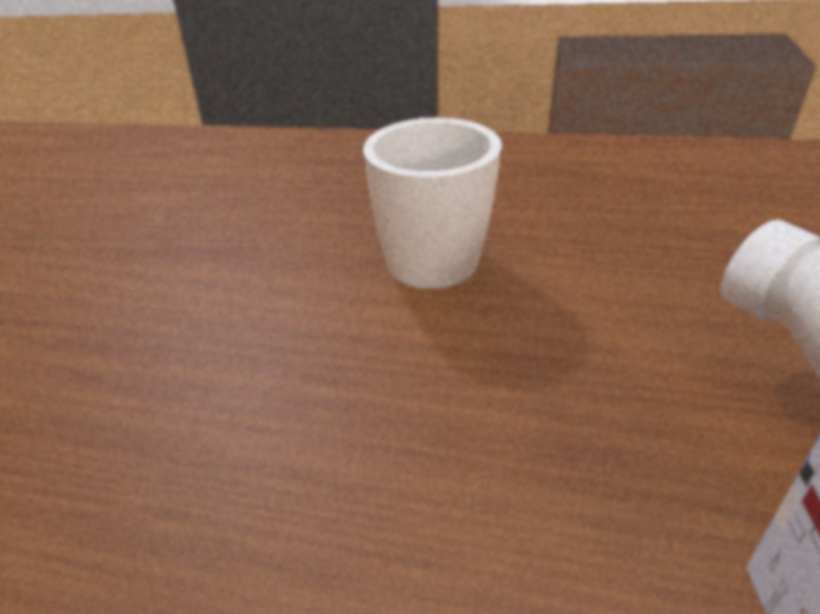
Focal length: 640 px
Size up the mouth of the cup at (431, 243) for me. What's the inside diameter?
~4.7 cm

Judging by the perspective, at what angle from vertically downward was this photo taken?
~52°

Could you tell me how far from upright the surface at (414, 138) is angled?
~2°

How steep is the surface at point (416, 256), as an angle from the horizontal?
~81°

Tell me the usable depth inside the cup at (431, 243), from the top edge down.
~5.3 cm

